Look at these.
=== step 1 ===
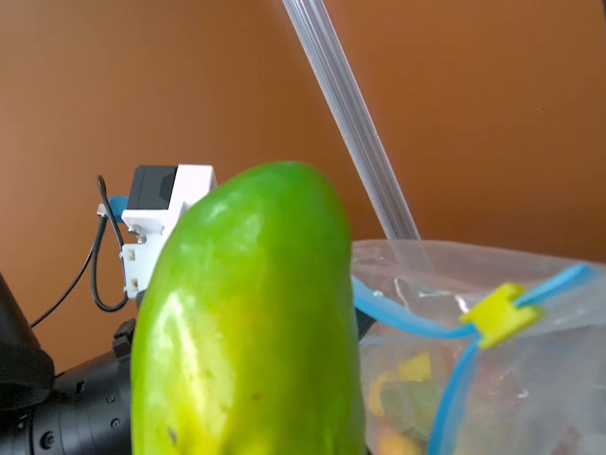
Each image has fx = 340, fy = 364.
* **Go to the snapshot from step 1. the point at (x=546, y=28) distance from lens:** 40.6cm
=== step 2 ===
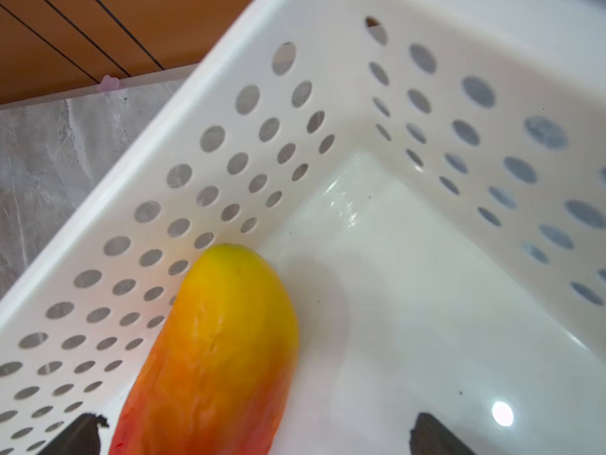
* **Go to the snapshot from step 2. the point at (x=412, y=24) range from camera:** 8.2cm
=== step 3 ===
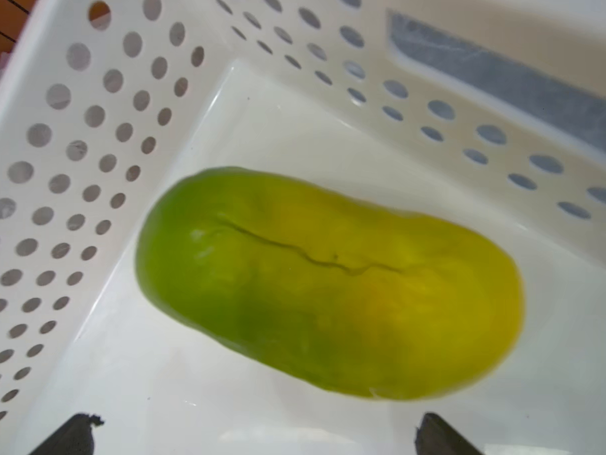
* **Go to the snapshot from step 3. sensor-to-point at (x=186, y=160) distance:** 16.4cm
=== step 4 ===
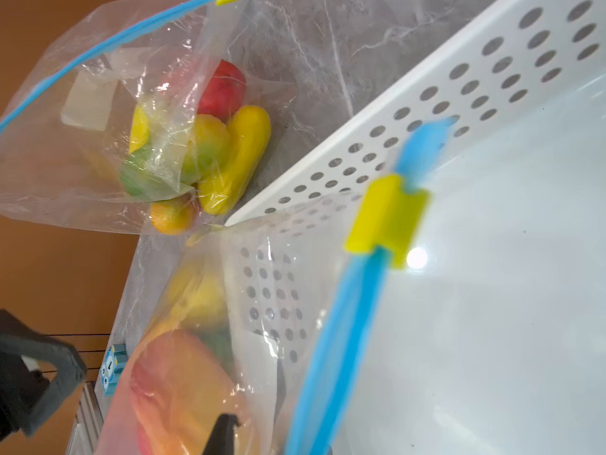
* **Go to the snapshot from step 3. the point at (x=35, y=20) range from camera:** 9.4cm
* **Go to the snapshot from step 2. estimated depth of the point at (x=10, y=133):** 26.5cm
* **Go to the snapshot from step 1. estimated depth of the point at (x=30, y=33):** 40.6cm
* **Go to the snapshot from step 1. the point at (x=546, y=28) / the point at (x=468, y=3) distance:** 8.8cm
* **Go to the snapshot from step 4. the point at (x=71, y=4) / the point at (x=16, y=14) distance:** 7.2cm
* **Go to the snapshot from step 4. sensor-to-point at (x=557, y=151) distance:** 20.5cm
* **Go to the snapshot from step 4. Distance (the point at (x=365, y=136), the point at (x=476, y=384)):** 14.7cm
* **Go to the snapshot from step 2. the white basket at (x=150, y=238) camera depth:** 10.4cm
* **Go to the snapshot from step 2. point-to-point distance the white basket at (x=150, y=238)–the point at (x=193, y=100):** 4.4cm
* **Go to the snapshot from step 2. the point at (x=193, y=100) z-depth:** 8.6cm
